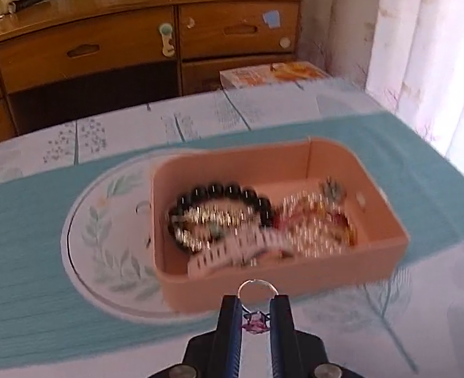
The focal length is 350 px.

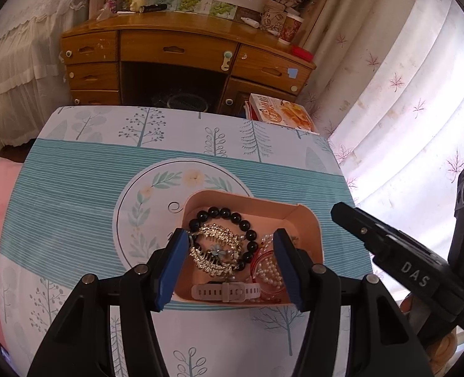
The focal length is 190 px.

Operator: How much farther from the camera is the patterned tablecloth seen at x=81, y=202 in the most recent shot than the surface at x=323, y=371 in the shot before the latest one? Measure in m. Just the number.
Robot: 0.133
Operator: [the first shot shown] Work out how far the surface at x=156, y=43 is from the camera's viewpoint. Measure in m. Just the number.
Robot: 0.840
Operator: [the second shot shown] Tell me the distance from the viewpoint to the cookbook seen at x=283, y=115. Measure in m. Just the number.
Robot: 0.613
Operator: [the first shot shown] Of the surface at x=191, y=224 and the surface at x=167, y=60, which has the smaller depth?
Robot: surface at x=191, y=224
